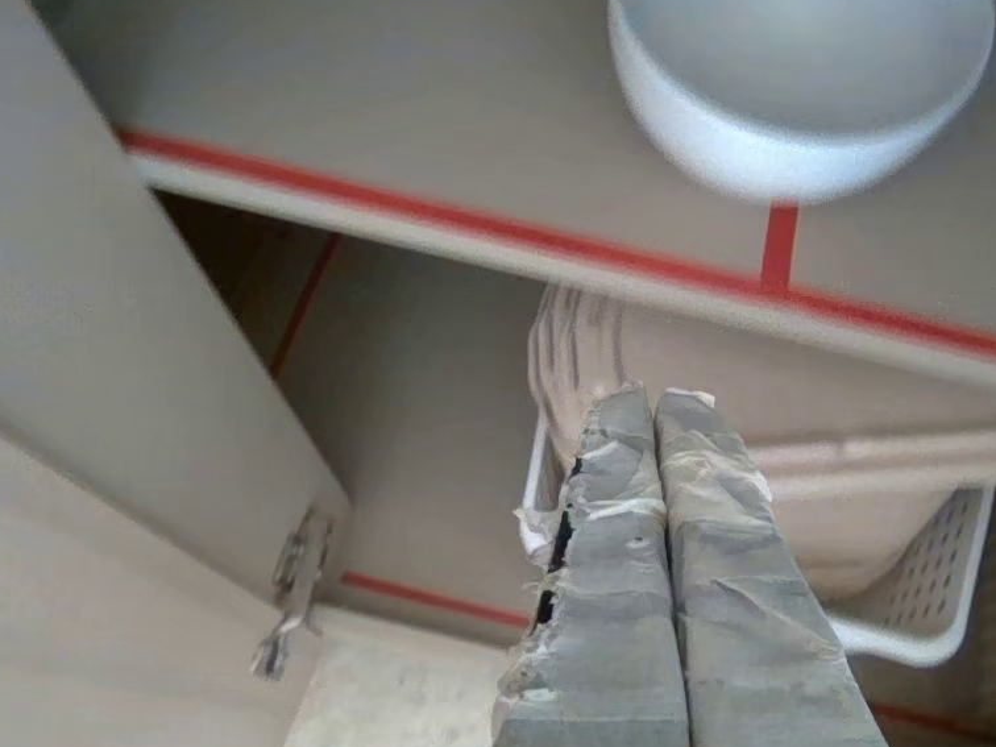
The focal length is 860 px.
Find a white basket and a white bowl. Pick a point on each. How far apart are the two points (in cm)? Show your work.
White basket: at (911, 639), depth: about 47.4 cm
White bowl: at (793, 82), depth: about 28.7 cm
Gap across the image: about 25.1 cm
Depth gap = 47.4 - 28.7 = 18.7 cm
Distance = sqrt(gap across the image^2 + depth gap^2) = sqrt(25.1^2 + 18.7^2) = 31.3 cm
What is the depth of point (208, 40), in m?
0.299
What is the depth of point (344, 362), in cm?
72.7
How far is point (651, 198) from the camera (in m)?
0.294
